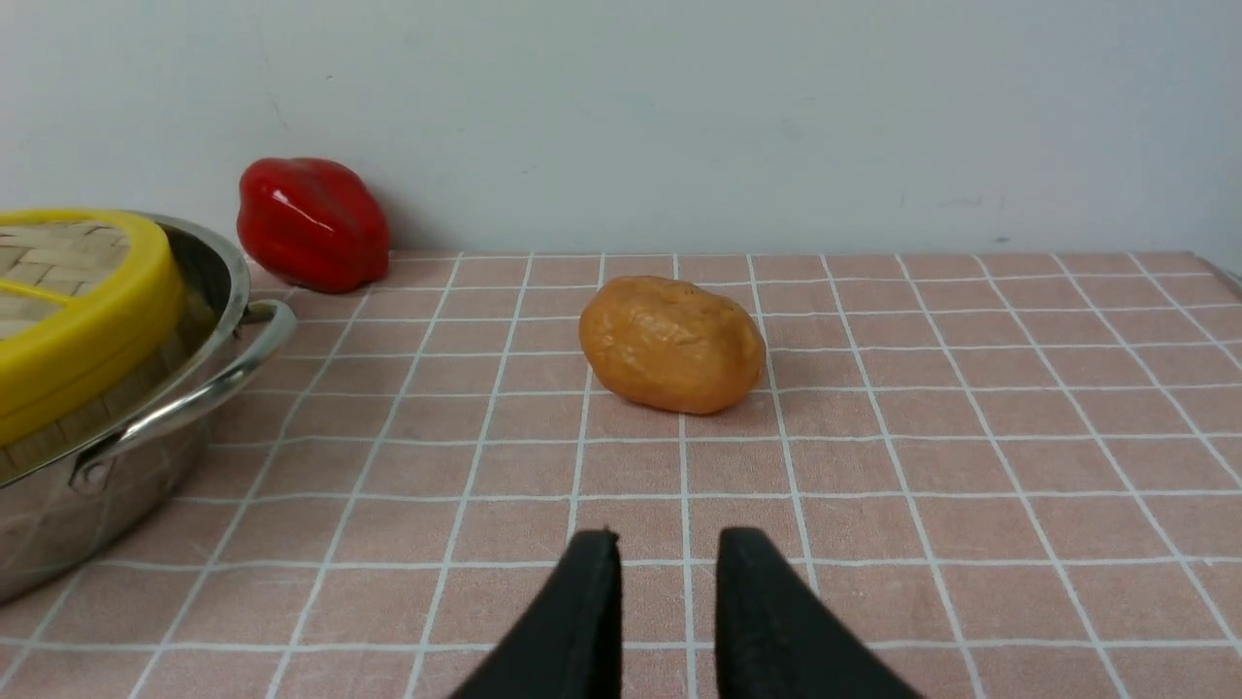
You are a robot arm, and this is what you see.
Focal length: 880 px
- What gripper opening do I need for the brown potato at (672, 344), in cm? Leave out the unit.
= 5.7
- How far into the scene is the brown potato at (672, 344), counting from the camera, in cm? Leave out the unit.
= 36.4
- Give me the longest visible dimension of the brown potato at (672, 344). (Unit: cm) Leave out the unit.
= 8.4
